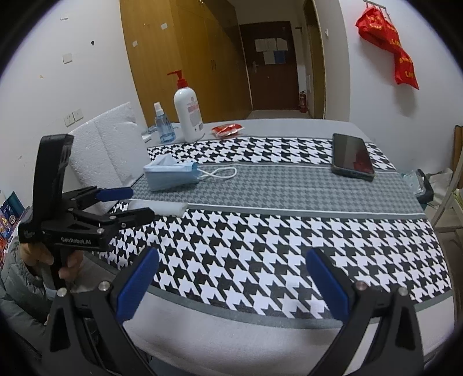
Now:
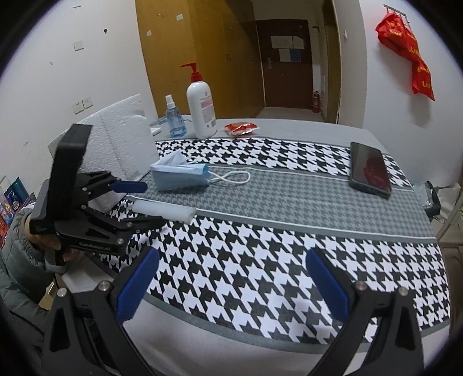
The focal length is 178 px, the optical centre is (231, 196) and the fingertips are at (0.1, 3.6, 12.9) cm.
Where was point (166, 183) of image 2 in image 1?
[158, 183]
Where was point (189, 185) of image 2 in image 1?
[180, 184]
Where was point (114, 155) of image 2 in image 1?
[110, 161]
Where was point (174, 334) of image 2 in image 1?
[171, 318]
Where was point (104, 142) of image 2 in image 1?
[100, 148]
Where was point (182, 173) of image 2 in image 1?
[173, 171]
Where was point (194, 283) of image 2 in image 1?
[188, 268]
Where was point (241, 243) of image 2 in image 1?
[230, 229]
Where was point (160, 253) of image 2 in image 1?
[156, 245]
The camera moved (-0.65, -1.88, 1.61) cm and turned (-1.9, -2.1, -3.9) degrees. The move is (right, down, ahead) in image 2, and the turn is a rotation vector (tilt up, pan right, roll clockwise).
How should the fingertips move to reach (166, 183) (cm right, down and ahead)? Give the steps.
In image 1: (158, 183)
Lens distortion: too large to triangulate
Depth by eye: about 26.5 cm
Right of the camera: about -10.3 cm
Down from the camera: about -2.1 cm
Offset = (right, down, depth) - fingertips = (-10.3, -2.1, 26.5) - (0.1, 3.6, 12.9) = (-10.4, -5.7, 13.6) cm
Between the fingers? no
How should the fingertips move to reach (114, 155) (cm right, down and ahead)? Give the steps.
In image 1: (110, 161)
Lens distortion: too large to triangulate
Depth by eye: about 25.0 cm
Right of the camera: about -20.1 cm
Down from the camera: about -7.2 cm
Offset = (right, down, depth) - fingertips = (-20.1, -7.2, 25.0) - (0.1, 3.6, 12.9) = (-20.2, -10.8, 12.1) cm
Between the fingers? no
